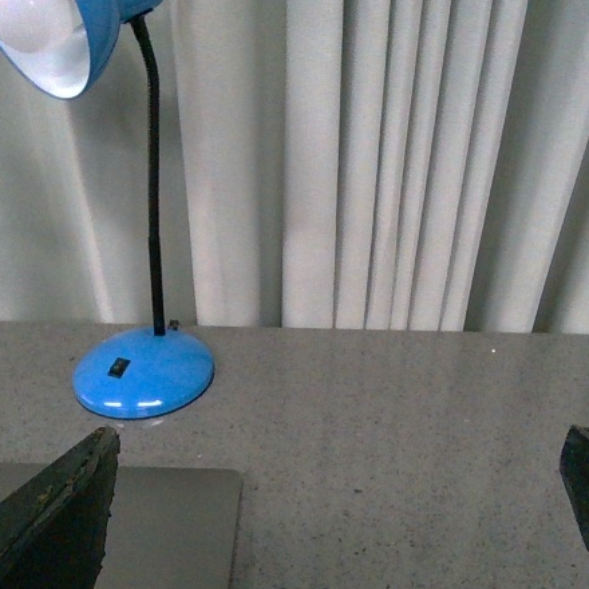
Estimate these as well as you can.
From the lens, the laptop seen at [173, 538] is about 371 mm away.
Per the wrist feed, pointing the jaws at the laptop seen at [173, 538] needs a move down.
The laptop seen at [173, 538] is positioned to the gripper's left.
